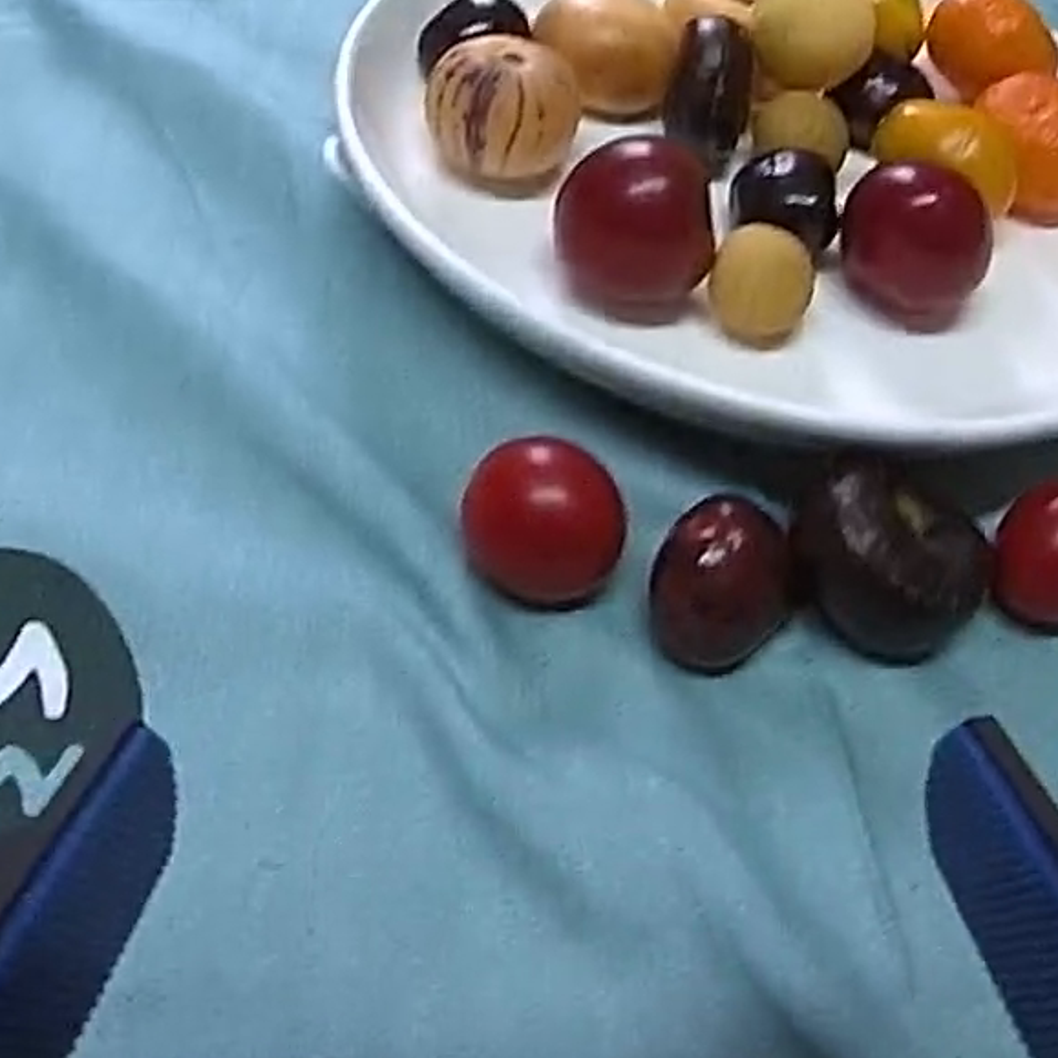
Q: If someone meant to list the red fruit seen at x=541, y=507 and the dark fruit seen at x=724, y=563 from left to right but mistakenly went right to left, which would they name first, the red fruit seen at x=541, y=507 or the dark fruit seen at x=724, y=563?
A: the dark fruit
Q: Splitting the image with a vertical line between the red fruit seen at x=541, y=507 and the dark fruit seen at x=724, y=563, is the dark fruit seen at x=724, y=563 in the left or right part?
A: right
